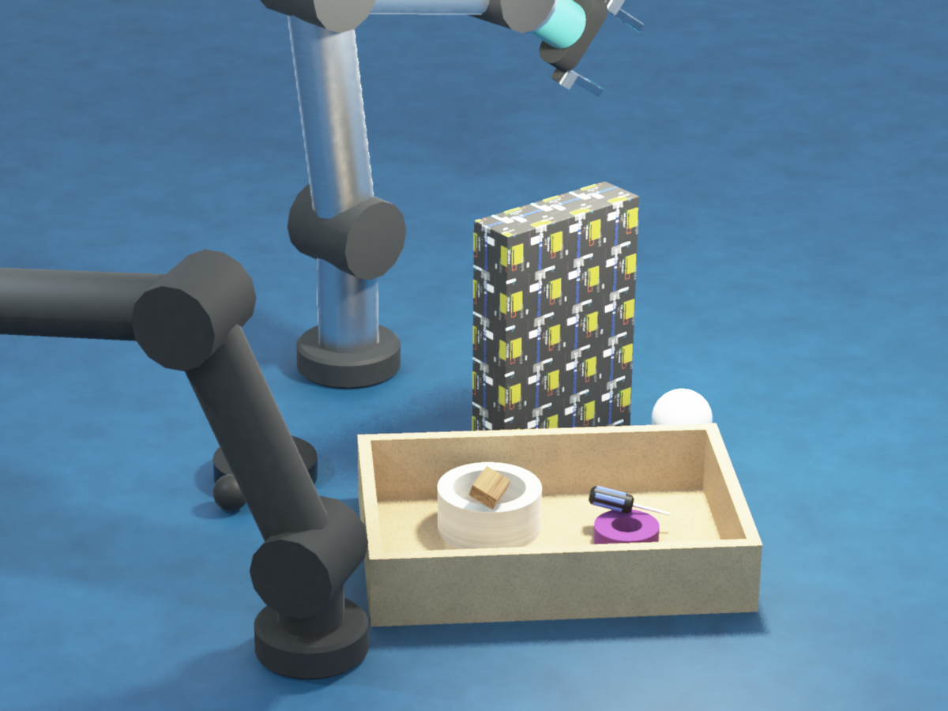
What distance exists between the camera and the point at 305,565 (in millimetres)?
2291

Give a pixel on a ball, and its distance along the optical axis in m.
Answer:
(228, 494), 2.609 m

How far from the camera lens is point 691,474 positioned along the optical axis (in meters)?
2.668

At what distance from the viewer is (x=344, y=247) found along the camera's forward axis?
9.217ft

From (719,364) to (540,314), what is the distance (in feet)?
1.249

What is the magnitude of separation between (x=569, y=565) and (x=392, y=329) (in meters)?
0.696

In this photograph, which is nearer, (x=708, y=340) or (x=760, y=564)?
(x=760, y=564)

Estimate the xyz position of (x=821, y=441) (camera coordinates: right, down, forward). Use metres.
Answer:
(0.386, 0.095, 2.787)

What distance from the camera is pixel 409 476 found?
2640mm

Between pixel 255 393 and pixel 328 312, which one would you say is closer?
pixel 255 393

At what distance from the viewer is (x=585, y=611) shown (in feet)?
8.006

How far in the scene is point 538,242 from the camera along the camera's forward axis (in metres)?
2.617

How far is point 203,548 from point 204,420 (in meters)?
0.289

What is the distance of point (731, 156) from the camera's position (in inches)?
141.20

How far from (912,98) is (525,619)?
64.62 inches

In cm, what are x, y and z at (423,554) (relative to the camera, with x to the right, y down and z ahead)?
(-4.9, 19.1, 240.3)

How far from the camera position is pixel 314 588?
2299mm

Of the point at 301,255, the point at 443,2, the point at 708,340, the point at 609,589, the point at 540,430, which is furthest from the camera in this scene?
the point at 301,255
